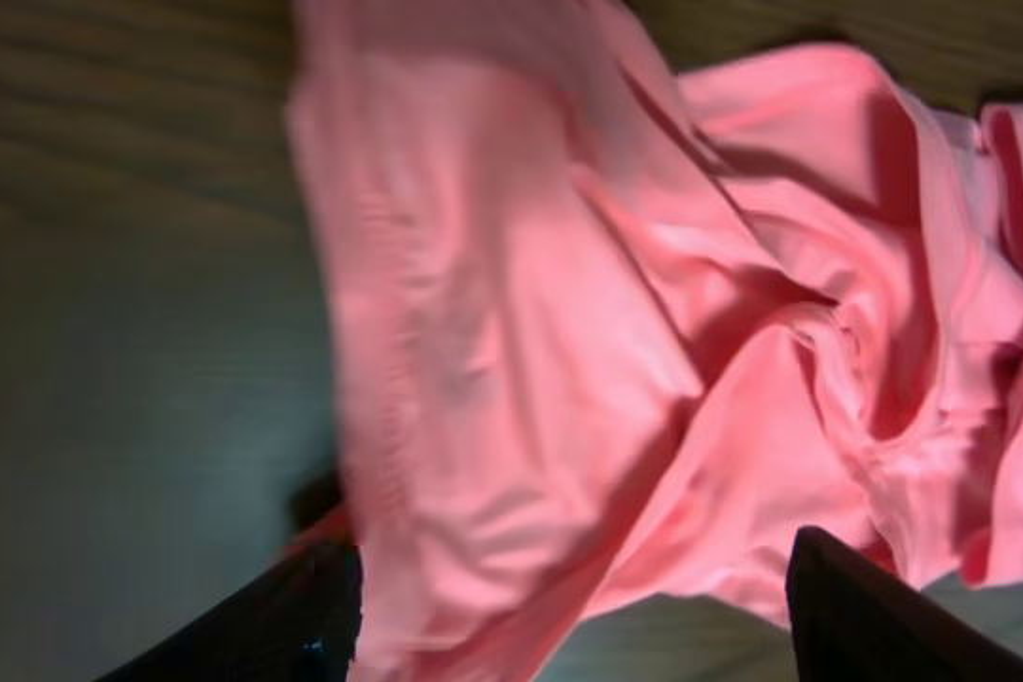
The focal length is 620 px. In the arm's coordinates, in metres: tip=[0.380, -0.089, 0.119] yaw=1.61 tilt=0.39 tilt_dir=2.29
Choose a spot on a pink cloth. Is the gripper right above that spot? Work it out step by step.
Pink cloth: at (749, 302)
Spot straight below the gripper: (451, 368)
Error right in the image ≈ 0.107 m
Error up in the image ≈ 0.020 m
Image right, in the arm's axes = (cos(yaw), sin(yaw)) = (cos(1.61), sin(1.61)) = (-0.039, 0.999)
Image up, in the arm's axes = (-sin(yaw), cos(yaw)) = (-0.999, -0.039)
Move = error right × image right + error up × image up = 0.107 × (-0.039, 0.999) + 0.020 × (-0.999, -0.039) = (-0.024, 0.106) m
Goal = tip + move = (0.380, -0.089) + (-0.024, 0.106) = (0.356, 0.017) m
Length of the move = √((-0.024)² + 0.106²) = 0.109 m
Lined up (within 0.02 m)? 0.109 ≥ 0.02, so no
